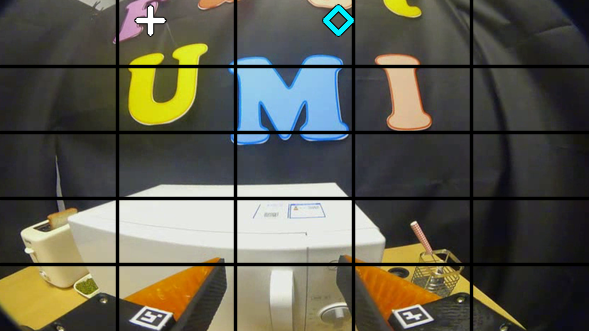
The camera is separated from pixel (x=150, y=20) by 61.9 centimetres.
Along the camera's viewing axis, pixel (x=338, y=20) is 60.1 centimetres out.
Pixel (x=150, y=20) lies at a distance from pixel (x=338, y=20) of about 72.7 centimetres.
